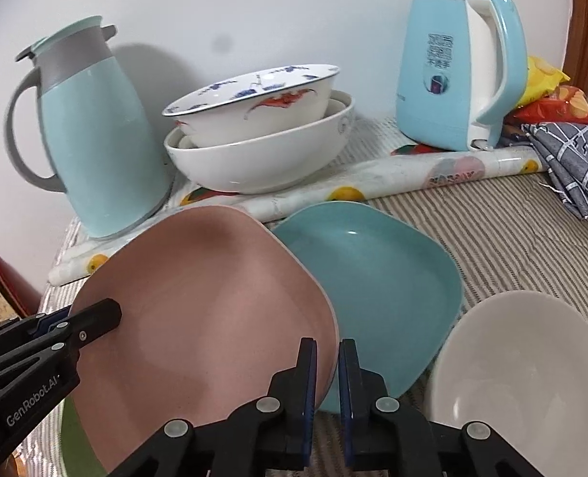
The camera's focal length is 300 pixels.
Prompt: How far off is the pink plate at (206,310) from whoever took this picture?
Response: about 16.3 cm

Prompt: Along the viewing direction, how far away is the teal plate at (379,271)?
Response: about 20.5 cm

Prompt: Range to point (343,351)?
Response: about 10.2 cm

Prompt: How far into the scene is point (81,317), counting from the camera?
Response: about 12.9 cm

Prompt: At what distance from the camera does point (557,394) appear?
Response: about 10.2 cm

